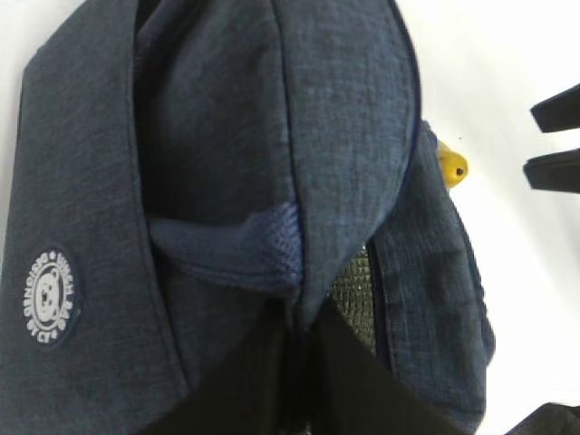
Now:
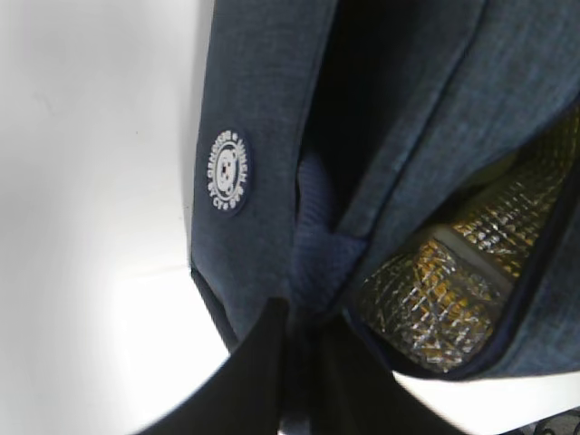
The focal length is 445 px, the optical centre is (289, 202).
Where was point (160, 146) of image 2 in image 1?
out of view
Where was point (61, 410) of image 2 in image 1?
out of view
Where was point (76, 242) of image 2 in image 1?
out of view
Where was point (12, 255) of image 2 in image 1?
out of view
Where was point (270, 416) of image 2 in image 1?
on the gripper
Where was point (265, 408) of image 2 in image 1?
on the gripper
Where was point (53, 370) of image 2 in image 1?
out of view
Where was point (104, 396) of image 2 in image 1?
out of view
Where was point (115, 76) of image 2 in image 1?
out of view
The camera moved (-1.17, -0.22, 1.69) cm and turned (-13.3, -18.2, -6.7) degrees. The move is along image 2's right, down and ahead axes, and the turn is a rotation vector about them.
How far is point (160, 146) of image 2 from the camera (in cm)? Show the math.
Match in image 1: out of view, so can't triangulate
Estimated depth ≈ 23.8 cm
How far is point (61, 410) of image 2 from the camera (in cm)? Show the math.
Match in image 1: out of view, so can't triangulate
Estimated depth ≈ 25.6 cm
